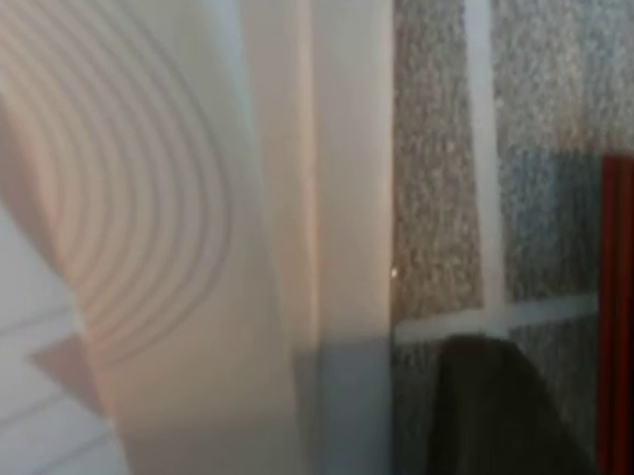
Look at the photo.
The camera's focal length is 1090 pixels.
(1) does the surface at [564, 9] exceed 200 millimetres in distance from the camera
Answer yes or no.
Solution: no
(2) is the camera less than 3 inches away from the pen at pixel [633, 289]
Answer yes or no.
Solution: no
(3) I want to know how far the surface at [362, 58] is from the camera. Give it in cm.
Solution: It's roughly 11.6 centimetres from the lens.
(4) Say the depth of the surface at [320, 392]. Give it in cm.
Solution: About 11.9 centimetres.
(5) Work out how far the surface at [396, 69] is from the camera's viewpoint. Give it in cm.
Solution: Roughly 12.0 centimetres.
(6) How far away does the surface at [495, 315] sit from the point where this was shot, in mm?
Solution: The depth is 127 millimetres.
